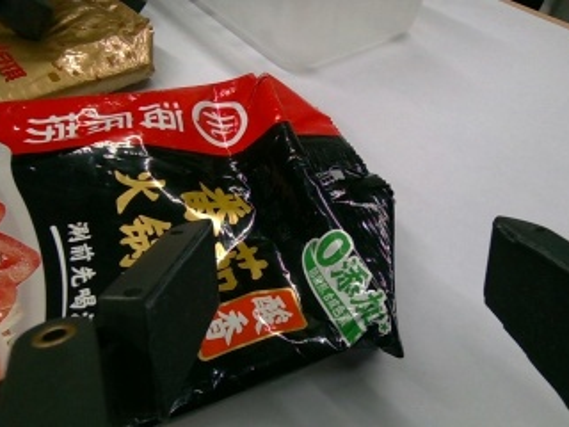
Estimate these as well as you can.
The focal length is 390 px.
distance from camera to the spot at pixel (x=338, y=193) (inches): 5.6
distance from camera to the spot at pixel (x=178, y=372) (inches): 2.8
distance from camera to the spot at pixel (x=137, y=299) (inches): 2.4
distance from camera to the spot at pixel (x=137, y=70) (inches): 8.6
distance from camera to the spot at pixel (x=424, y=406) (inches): 5.0
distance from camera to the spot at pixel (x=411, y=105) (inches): 9.3
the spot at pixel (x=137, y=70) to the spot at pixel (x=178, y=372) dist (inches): 7.5
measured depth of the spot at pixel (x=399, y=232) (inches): 6.8
